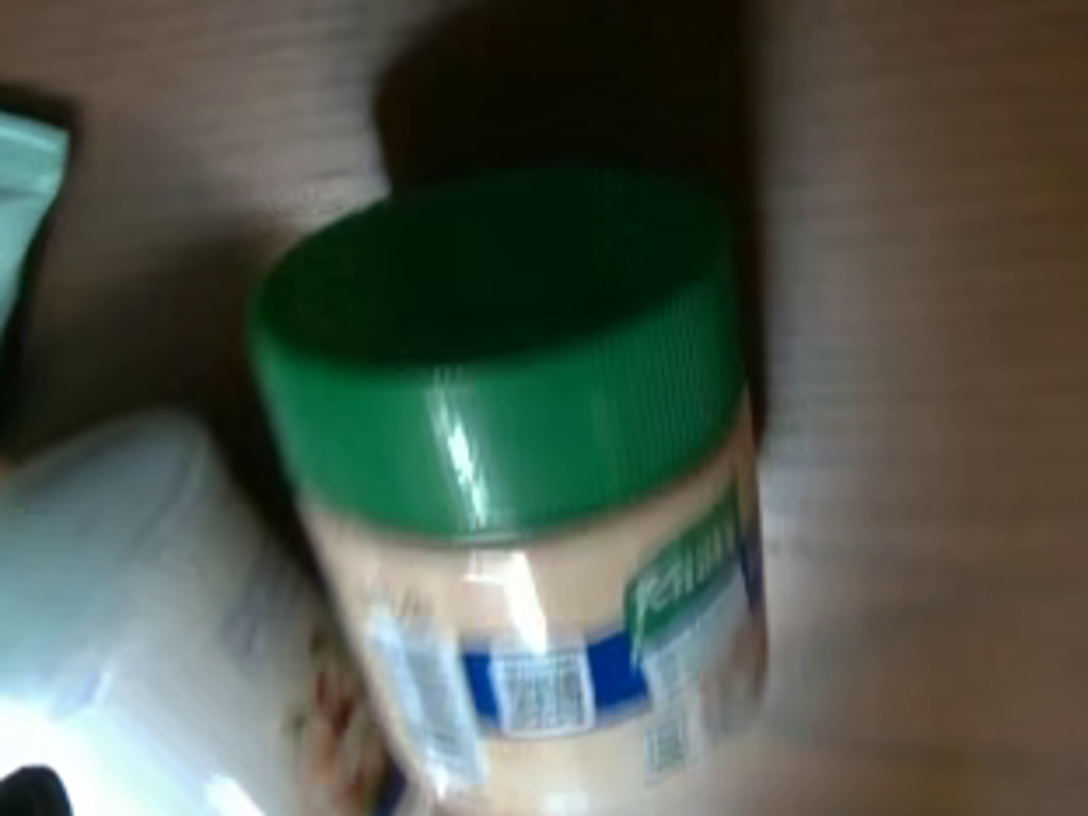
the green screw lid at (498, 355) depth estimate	13.2 centimetres
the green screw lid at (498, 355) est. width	6.1 centimetres
